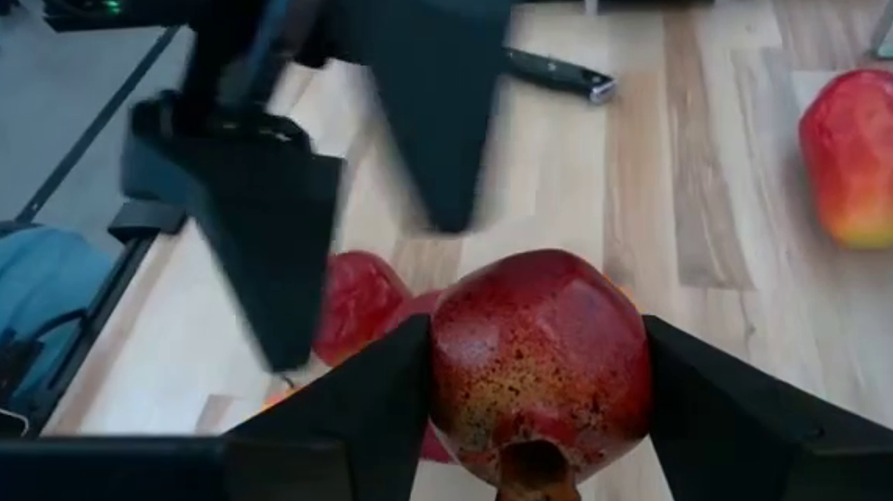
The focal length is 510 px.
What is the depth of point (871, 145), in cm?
26.1
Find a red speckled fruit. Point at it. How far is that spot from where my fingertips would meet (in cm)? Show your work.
Where the fingertips would meet: pixel (536, 337), depth ≈ 10.9 cm
Red speckled fruit: pixel (542, 355), depth ≈ 8.3 cm
Ahead = object depth - fingertip depth = 8.3 - 10.9 = -2.6 cm
Right of the fingertips ≈ -0.1 cm
Down from the fingertips ≈ -0.1 cm
Distance = √(ahead² + right² + down²) = √((-2.6)² + (-0.1)² + (-0.1)²) = 2.6 cm
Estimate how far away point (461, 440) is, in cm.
8.9
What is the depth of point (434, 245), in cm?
32.8
